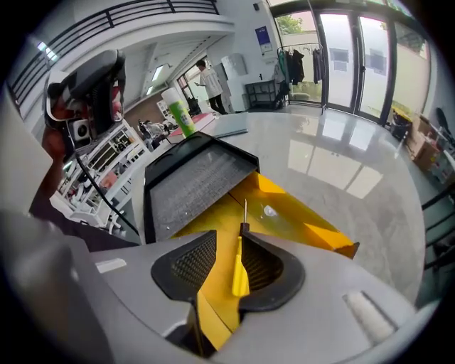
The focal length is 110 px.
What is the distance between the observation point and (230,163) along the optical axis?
0.192 metres

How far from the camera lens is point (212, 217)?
0.194 m

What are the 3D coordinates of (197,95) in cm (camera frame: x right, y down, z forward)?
(-160.3, -420.2, 446.6)

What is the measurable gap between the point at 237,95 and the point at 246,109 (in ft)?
1.624

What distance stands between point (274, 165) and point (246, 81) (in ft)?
11.412

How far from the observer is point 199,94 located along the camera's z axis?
14.142 feet

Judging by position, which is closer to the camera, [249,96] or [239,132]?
[239,132]

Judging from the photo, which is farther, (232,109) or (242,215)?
(232,109)

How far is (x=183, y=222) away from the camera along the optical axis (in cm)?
14.5

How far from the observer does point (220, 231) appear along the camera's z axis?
6.81 inches

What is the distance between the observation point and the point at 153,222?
6.38 inches

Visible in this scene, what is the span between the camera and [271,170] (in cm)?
22.7

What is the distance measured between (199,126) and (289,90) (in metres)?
2.792

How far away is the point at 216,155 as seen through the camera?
0.724ft

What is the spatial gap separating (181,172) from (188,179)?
0.122 feet

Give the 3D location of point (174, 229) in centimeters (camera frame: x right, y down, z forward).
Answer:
(-8.3, 7.5, 14.2)
